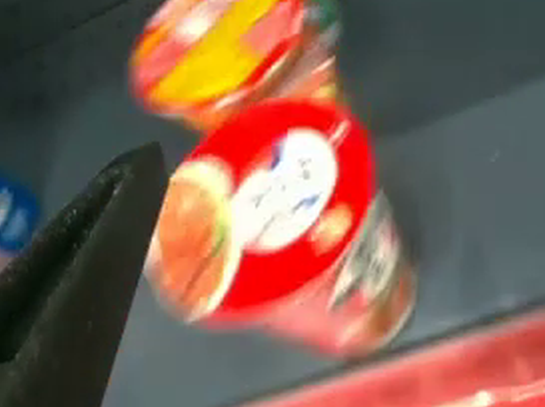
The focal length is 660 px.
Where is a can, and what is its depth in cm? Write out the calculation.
Position in the image: (276, 258)
Edges: (269, 329), (319, 105)
Size in the image = sqrt((319 - 269)^2 + (329 - 105)^2) = 230 px
Actual size: about 9.6 cm
Distance = focal length * actual size / size in the image = 660 * 9.6 / 230 = 27.5 cm
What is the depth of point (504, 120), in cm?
37.1
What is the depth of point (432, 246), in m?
0.352
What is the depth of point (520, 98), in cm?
37.4
